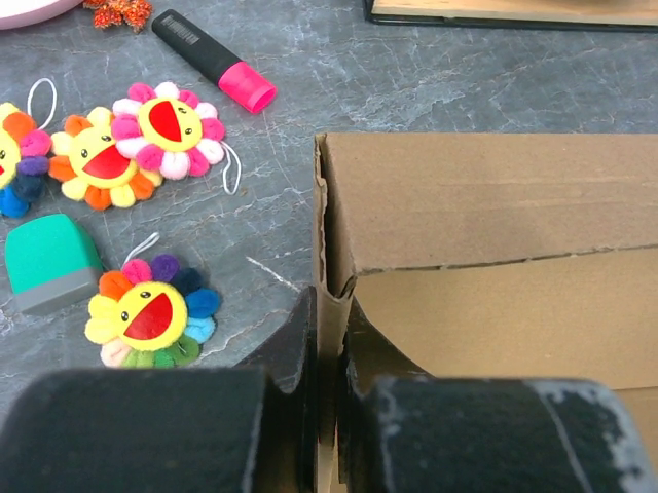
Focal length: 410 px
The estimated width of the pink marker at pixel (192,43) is 1 inch.
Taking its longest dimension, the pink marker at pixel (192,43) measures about 4 inches.
